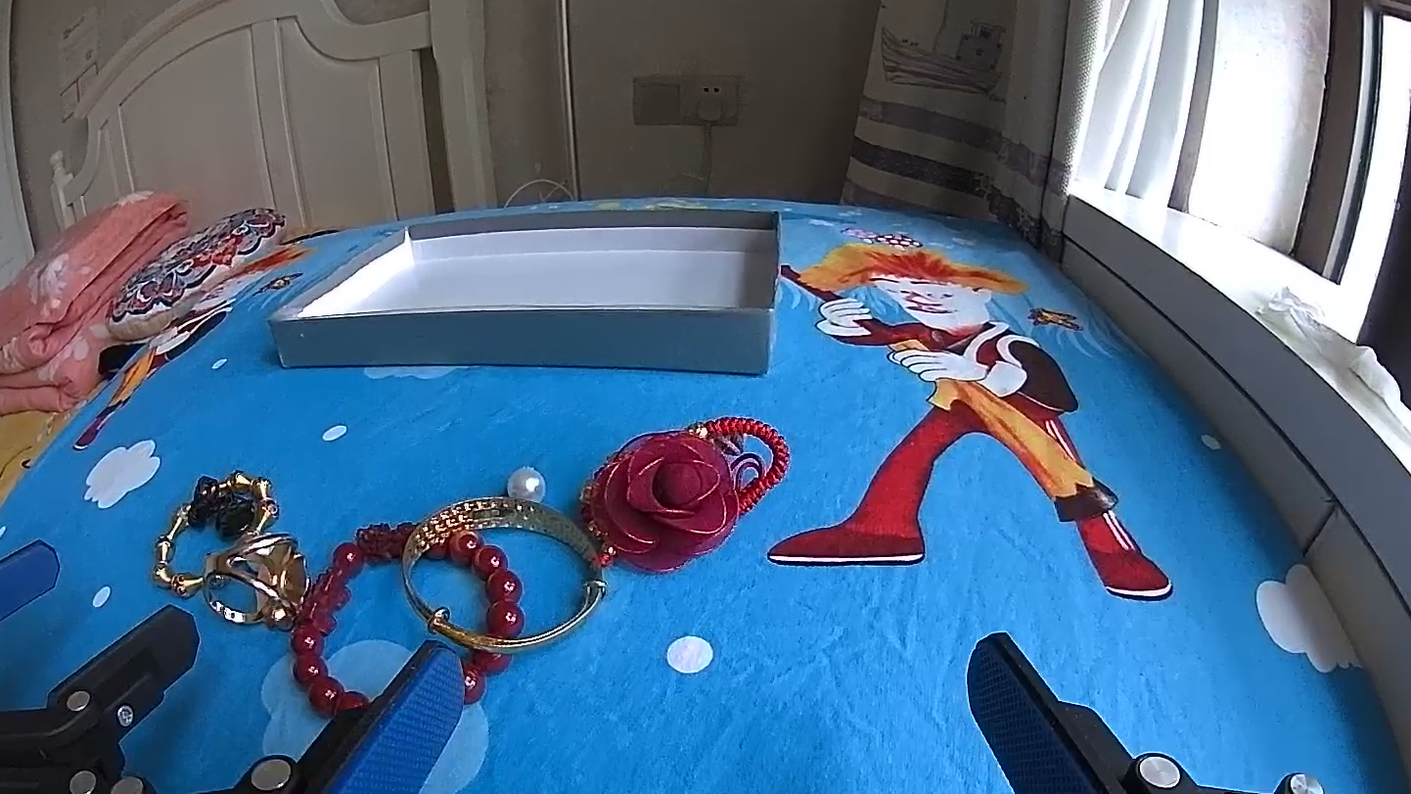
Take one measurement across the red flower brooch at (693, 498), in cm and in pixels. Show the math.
Physical size ≈ 4.0 cm
Edge pixels: (659, 432), (717, 545)
Apparent size = sqrt((717 - 659)^2 + (545 - 432)^2) = 127 px
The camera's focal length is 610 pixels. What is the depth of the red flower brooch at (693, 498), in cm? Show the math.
Depth = focal length * physical size / apparent size = 610 * 4.0 / 127 = 19.2 cm
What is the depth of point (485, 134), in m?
0.89
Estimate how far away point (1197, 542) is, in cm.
19.2
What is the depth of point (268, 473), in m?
0.23
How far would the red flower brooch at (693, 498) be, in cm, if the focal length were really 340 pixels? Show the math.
Depth = focal length * physical size / apparent size = 340 * 4.0 / 127 = 10.7 cm
